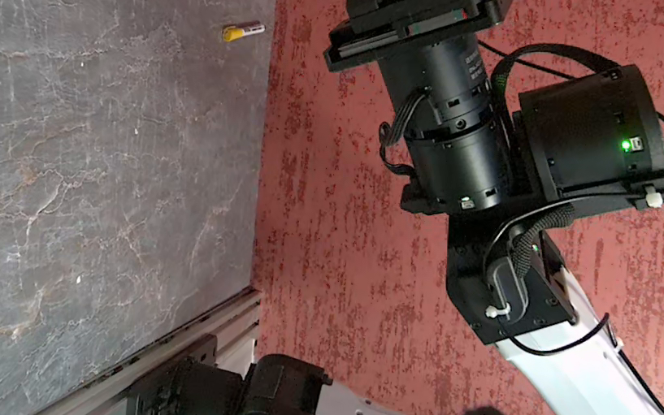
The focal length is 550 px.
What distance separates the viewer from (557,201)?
359mm

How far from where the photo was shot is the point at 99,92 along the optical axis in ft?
1.227

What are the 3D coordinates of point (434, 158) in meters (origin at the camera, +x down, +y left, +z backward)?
(-0.030, -0.057, -0.357)

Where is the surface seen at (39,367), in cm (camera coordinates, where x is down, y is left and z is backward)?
(10.2, 19.6, -34.8)

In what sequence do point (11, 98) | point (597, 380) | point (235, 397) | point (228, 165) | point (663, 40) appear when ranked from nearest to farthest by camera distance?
point (11, 98) < point (597, 380) < point (235, 397) < point (228, 165) < point (663, 40)

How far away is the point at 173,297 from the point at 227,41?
279mm

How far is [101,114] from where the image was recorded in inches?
15.00

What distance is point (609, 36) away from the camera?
31.80 inches

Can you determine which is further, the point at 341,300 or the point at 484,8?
the point at 341,300

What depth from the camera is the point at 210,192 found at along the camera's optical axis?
62.4cm

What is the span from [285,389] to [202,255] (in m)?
0.172

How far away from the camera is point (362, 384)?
873 millimetres

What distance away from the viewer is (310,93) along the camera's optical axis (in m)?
0.863

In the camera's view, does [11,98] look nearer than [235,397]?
Yes

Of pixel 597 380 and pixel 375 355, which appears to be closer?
pixel 597 380

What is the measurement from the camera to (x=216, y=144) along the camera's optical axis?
2.061ft

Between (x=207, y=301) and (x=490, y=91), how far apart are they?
1.398 feet

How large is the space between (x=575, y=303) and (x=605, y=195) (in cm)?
7.6

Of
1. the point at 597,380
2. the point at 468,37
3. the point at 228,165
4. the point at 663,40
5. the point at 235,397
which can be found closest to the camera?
the point at 468,37

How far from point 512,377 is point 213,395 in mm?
456

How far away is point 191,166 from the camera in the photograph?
561 millimetres

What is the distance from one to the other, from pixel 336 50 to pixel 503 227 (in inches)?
5.45

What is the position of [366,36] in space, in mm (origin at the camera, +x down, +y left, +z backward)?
(-96, -18, -332)
